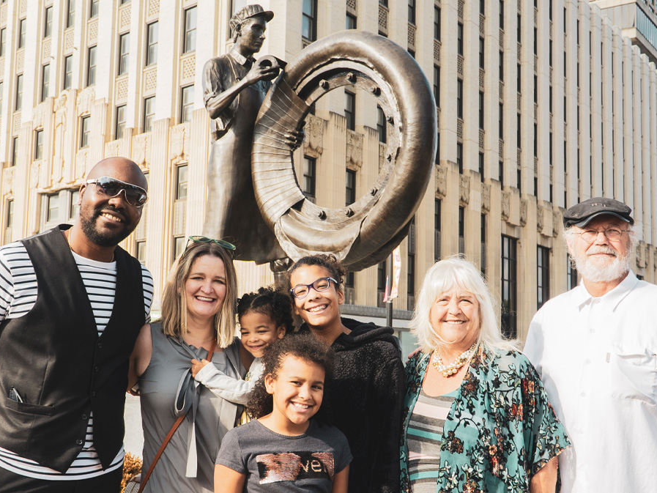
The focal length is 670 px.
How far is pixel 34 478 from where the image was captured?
2716 millimetres

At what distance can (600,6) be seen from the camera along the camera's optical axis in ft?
183

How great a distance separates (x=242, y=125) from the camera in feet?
16.8

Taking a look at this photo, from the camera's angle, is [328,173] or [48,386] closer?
[48,386]

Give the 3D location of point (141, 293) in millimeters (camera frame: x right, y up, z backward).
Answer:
(-877, -220, -3170)

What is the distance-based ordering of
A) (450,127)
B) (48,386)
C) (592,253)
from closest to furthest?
(48,386) → (592,253) → (450,127)

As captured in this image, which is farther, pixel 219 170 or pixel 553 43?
pixel 553 43

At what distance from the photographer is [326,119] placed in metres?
24.5

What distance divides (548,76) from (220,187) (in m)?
37.9

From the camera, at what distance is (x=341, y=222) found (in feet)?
14.9

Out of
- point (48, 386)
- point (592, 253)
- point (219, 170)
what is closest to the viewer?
point (48, 386)

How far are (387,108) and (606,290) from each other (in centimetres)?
183

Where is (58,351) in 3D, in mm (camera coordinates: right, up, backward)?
(-1107, -433, -2776)

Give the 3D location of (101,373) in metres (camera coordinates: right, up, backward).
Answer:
(-0.97, -0.54, -2.88)

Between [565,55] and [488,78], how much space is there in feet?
33.3

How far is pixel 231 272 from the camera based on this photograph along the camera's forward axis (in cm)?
343

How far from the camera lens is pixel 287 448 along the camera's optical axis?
9.41ft

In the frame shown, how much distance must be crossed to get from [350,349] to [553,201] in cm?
3841

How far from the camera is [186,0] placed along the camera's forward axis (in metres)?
26.5

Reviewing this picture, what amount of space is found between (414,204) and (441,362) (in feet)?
4.53

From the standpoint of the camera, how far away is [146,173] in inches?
1069

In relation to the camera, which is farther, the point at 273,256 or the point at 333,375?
the point at 273,256

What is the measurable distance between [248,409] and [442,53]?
30.4 metres
